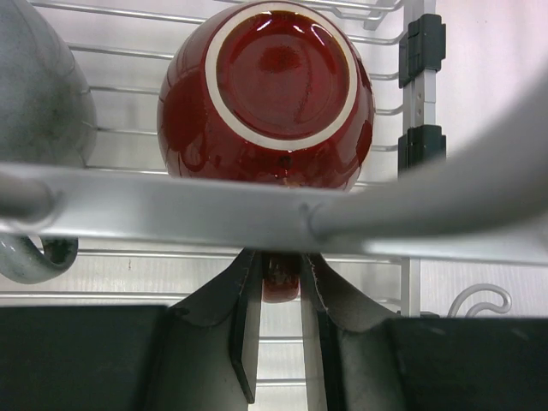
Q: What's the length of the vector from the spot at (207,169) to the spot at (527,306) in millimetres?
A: 276
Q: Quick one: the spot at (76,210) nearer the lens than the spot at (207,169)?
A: yes
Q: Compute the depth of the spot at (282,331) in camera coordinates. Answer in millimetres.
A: 232
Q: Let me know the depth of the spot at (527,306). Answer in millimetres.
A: 260
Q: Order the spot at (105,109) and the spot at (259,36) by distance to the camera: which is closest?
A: spot at (259,36)
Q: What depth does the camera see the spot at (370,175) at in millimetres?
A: 252
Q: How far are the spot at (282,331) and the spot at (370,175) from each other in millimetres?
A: 130
